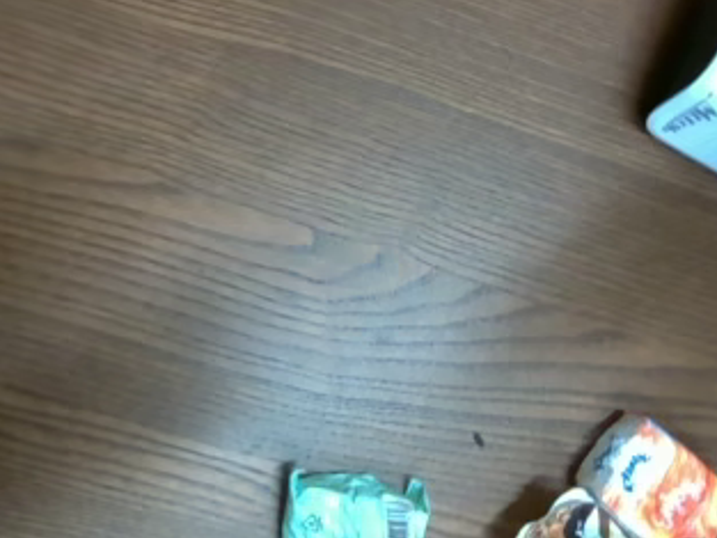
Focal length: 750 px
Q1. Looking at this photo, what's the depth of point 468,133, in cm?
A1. 42.4 cm.

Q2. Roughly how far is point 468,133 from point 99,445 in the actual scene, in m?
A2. 0.258 m.

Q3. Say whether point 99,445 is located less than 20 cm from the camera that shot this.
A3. Nope.

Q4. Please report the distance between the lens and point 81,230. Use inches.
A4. 14.5 in.

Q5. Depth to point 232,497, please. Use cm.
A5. 37.4 cm.

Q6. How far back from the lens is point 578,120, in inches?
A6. 17.3 in.

